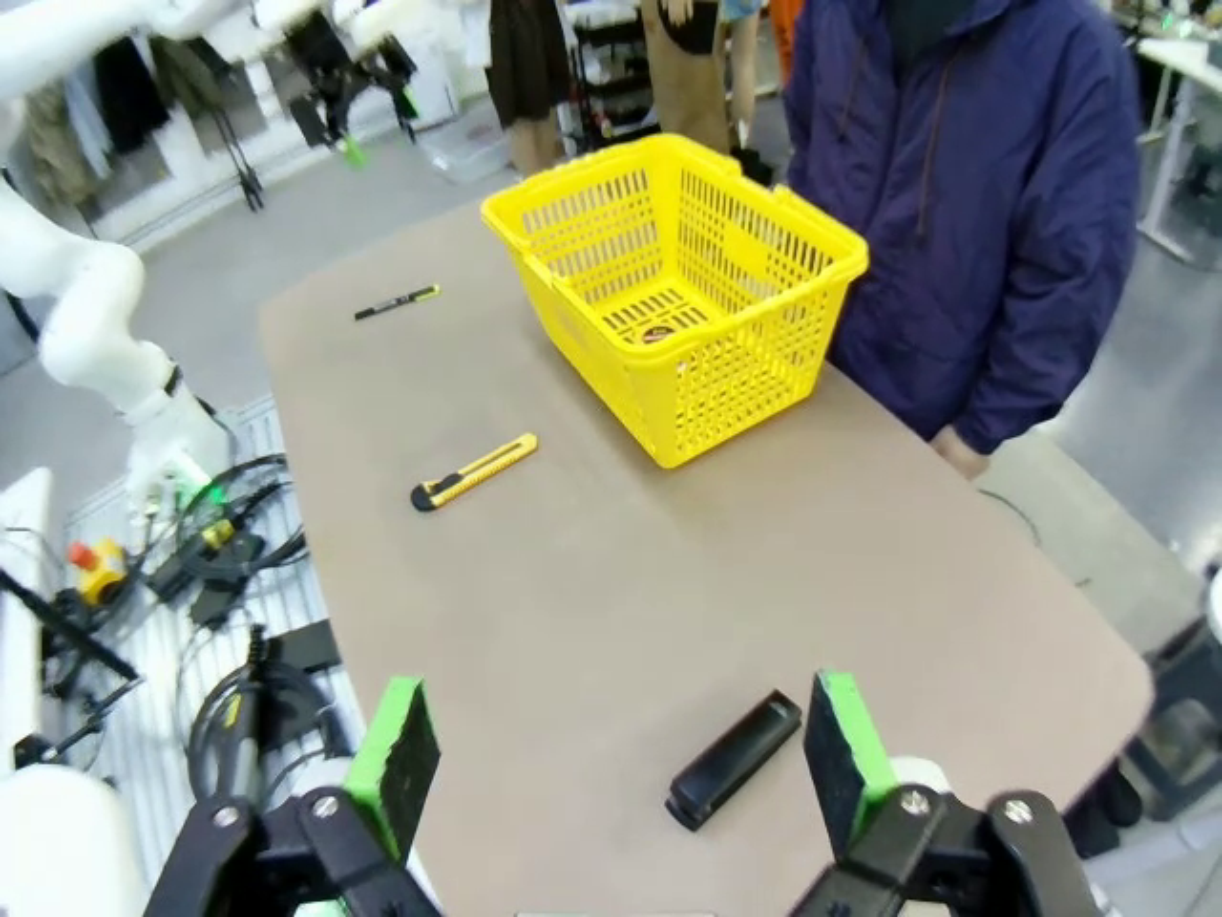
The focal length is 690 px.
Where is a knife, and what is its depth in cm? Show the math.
Location: (472, 472)
Edge pixels: (412, 504), (537, 445)
Size in pixels = √((537 − 412)² + (504 − 445)²) = 138 px
Actual size ≈ 14.4 cm
Distance from the camera = focal length × actual size ÷ size in pixels = 690 × 14.4 ÷ 138 = 72.0 cm
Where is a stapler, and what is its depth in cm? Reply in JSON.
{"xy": [737, 761], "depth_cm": 45.5}
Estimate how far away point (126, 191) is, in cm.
320.8
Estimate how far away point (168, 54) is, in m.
2.76
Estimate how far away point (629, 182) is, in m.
0.78
